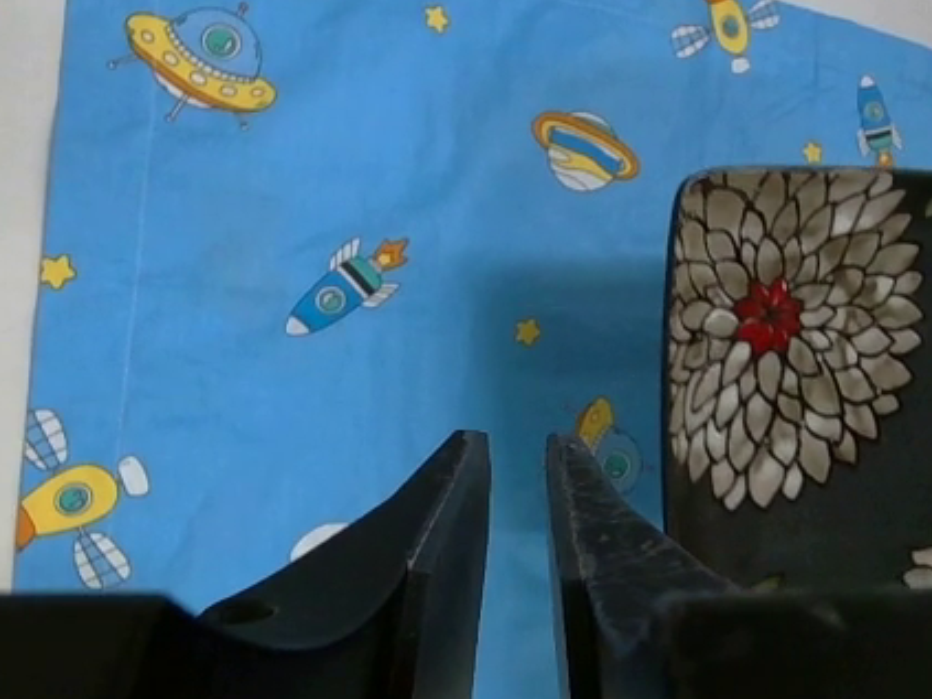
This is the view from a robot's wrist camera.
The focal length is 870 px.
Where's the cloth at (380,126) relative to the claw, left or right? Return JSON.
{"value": "left"}

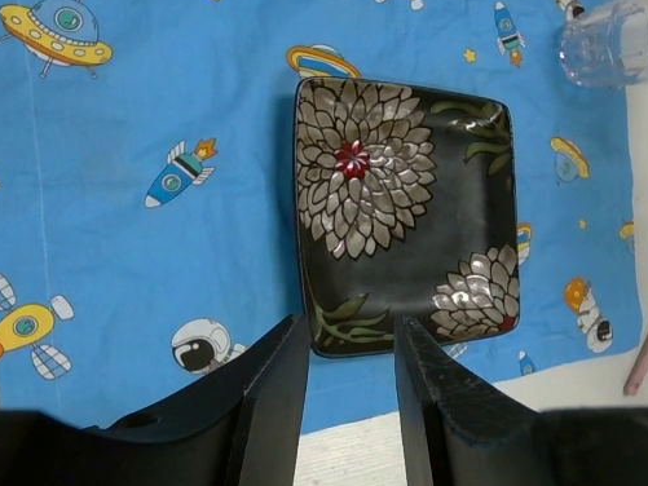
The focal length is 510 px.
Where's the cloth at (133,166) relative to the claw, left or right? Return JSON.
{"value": "left"}

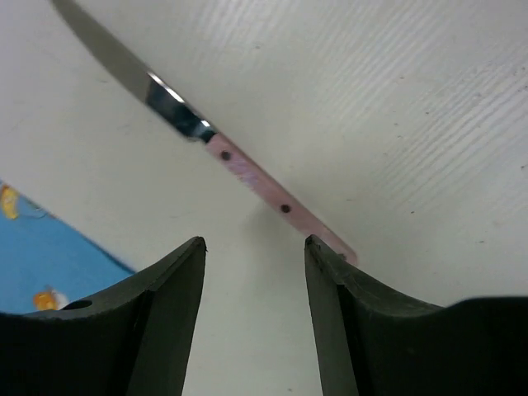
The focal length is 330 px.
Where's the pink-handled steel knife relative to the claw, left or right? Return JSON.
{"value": "left"}

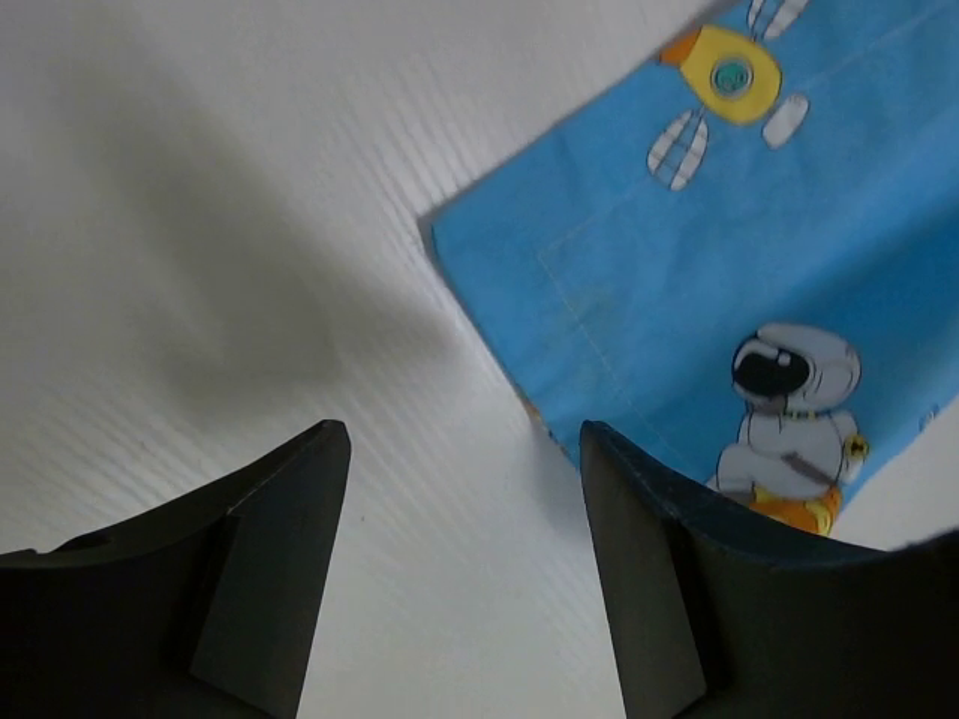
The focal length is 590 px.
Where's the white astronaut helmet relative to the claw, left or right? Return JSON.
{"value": "right"}

